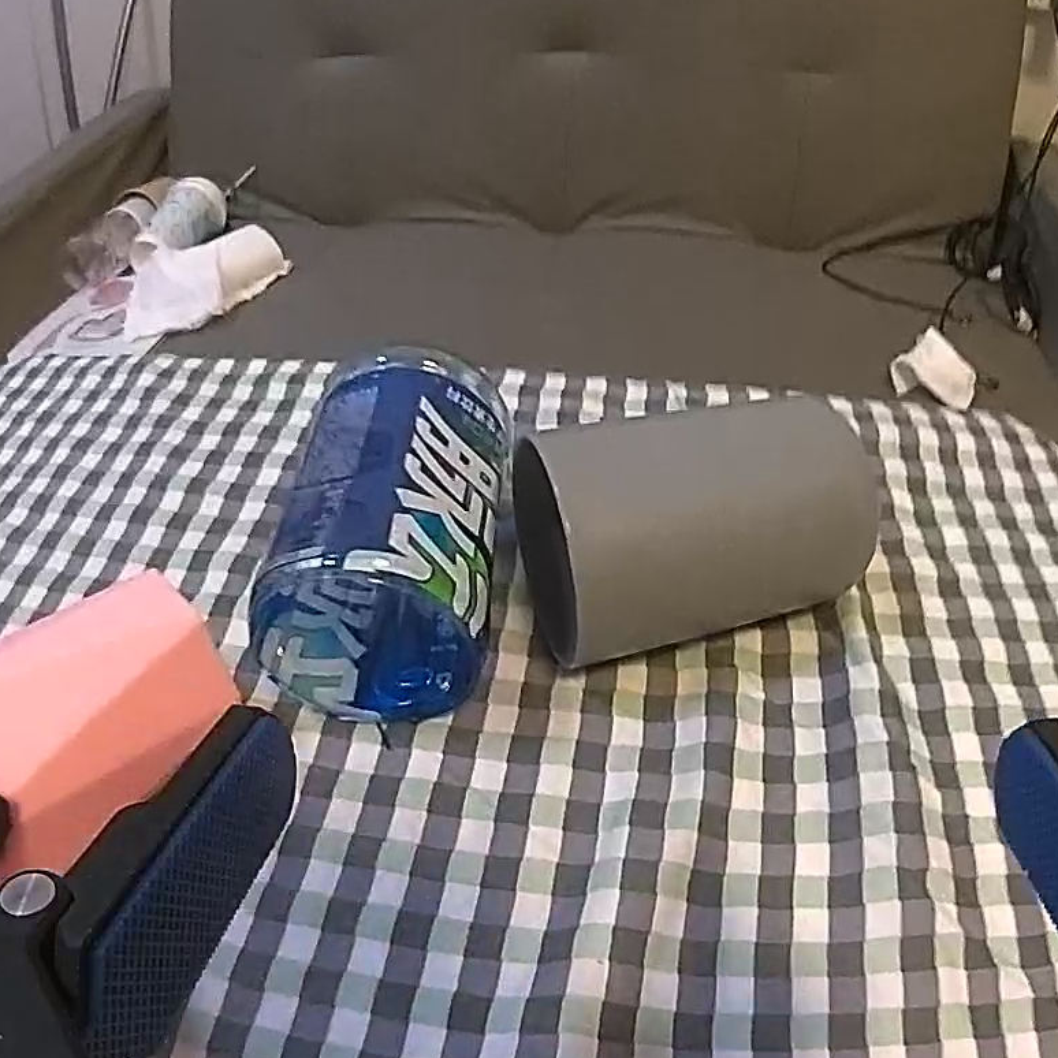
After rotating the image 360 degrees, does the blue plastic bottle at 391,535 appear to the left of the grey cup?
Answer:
yes
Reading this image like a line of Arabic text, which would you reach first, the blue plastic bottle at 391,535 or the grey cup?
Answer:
the grey cup
